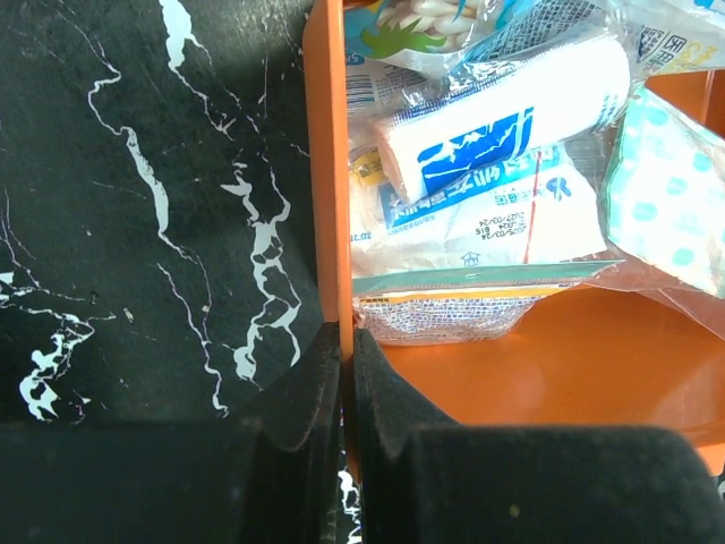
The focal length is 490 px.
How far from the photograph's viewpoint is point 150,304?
0.240 meters

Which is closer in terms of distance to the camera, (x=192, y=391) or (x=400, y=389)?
(x=400, y=389)

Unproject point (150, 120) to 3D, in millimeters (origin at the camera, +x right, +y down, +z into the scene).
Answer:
(-92, -65, 209)

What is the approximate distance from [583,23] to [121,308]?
231 millimetres

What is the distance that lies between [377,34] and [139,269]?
15.3cm

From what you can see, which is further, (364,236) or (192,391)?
(192,391)

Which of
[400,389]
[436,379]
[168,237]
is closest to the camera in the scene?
[400,389]

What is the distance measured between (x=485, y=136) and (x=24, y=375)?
9.69 inches

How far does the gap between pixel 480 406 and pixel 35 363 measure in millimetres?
216

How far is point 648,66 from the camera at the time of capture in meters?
0.178

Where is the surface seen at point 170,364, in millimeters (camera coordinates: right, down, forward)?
(-101, 49, 255)

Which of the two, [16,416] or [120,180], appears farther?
[16,416]

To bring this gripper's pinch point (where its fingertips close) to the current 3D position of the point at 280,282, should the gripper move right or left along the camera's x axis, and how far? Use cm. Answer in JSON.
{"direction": "left", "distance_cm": 3.7}

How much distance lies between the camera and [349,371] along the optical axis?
0.119 m

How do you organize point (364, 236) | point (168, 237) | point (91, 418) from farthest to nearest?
point (91, 418), point (168, 237), point (364, 236)

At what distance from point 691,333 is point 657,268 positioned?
0.050 metres

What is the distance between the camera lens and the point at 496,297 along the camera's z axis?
168 millimetres

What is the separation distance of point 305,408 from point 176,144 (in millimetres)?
170

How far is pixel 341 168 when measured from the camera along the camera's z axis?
0.110 meters

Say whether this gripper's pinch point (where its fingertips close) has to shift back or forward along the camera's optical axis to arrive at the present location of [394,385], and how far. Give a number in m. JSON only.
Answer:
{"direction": "back", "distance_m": 0.055}

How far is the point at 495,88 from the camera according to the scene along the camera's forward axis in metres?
0.155

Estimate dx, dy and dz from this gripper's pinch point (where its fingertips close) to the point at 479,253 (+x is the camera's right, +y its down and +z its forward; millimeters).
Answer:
(44, -25, 18)

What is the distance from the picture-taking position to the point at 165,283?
0.781 feet

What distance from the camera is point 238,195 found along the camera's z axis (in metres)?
0.228

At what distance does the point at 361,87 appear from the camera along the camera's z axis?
167mm

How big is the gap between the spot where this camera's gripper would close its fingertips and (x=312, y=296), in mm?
108

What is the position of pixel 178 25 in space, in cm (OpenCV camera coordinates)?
(-7.5, -10.0, 19.8)
